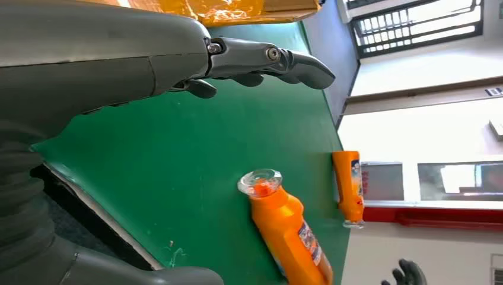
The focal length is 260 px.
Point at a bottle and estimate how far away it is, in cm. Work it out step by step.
Pixel: (346, 158)
Edge pixels: (345, 151), (353, 227)
Apparent span = √((353 - 345)² + (227 - 151)²) = 76 px
Actual span ≈ 18.2 cm
Depth = focal length · actual span / apparent span = 260 · 18.2 / 76 = 62.3 cm
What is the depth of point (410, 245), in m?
1.001
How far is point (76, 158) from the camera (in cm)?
19.1
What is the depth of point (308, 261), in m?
0.347
